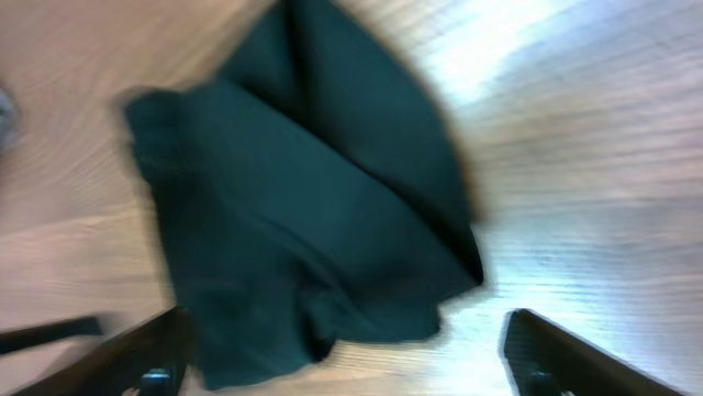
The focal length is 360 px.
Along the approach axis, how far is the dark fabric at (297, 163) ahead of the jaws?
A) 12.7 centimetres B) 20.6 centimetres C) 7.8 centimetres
A
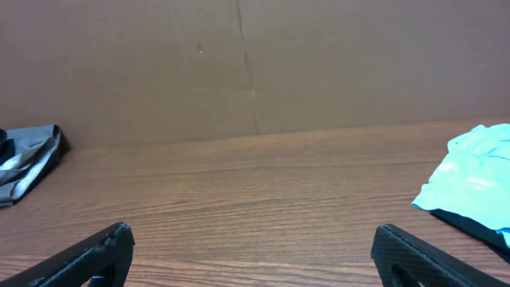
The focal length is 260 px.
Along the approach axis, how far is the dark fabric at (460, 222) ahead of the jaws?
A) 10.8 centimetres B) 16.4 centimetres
B
